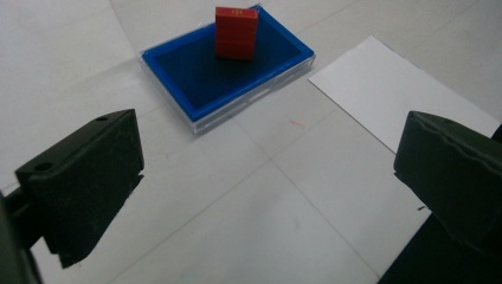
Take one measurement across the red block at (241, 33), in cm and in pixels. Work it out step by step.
True span: about 3.2 cm
Edges: (216, 33), (256, 34)
Span in the image = sqrt((256 - 216)^2 + (34 - 33)^2) = 40 px
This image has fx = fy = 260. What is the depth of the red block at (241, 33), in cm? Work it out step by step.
Distance from the camera = focal length * true span / span in the image = 260 * 3.2 / 40 = 20.8 cm
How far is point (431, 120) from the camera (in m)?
0.077
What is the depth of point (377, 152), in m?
0.213
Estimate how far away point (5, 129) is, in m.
0.189
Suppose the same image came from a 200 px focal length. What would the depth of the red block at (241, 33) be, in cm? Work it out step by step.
Distance from the camera = focal length * true span / span in the image = 200 * 3.2 / 40 = 16.0 cm
